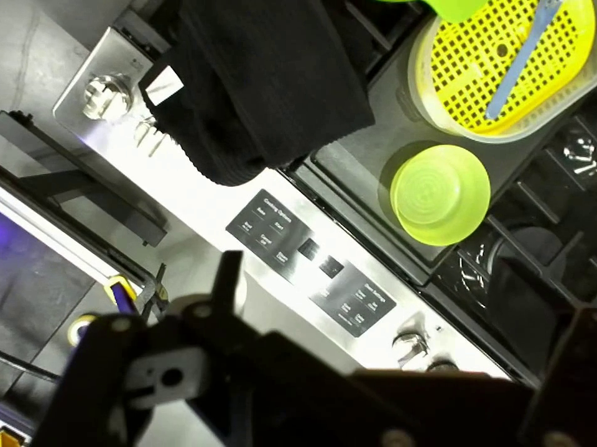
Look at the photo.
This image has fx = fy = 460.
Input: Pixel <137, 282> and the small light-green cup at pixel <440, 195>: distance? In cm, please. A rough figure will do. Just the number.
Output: 41
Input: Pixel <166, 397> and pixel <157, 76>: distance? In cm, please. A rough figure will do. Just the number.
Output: 44
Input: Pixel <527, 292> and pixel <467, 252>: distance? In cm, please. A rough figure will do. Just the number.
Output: 54
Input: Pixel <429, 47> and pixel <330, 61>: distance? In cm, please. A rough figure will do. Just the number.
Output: 13
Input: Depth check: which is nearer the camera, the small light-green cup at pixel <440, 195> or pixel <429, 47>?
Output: pixel <429, 47>
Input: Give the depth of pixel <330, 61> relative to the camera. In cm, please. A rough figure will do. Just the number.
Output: 45
